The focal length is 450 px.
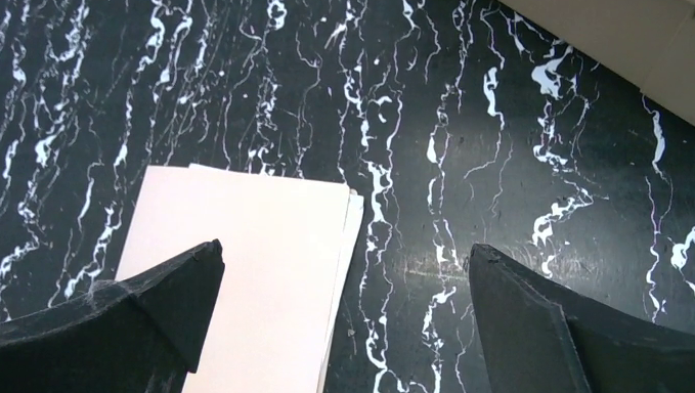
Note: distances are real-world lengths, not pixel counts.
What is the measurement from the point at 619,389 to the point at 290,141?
43.9cm

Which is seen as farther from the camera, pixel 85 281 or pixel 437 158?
pixel 85 281

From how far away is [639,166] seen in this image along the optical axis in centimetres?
37.4

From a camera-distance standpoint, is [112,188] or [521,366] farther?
[112,188]

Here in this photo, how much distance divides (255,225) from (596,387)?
1.360ft

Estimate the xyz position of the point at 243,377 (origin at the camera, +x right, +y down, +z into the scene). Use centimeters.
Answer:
(-9.8, 17.1, 42.0)

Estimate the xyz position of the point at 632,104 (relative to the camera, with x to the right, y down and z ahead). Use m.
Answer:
(0.258, -0.083, 0.390)

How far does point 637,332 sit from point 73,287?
56.9 cm

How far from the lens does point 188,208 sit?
48.9 cm

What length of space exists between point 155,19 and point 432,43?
0.370m

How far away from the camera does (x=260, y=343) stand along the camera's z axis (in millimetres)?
424

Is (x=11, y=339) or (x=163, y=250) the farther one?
(x=163, y=250)

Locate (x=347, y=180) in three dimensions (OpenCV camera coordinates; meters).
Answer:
(0.000, -0.016, 0.448)

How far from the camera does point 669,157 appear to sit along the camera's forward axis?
1.210 ft

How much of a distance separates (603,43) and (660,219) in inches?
6.16

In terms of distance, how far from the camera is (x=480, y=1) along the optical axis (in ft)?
1.520

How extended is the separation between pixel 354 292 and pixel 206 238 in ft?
0.561

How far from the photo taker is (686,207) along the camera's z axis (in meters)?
0.354

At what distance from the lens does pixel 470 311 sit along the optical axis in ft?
1.249

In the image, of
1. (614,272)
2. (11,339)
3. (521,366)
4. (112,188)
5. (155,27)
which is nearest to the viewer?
(11,339)

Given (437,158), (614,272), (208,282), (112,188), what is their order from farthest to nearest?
(112,188) → (437,158) → (614,272) → (208,282)

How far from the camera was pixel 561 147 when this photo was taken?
0.397m

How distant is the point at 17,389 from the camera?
0.062 m
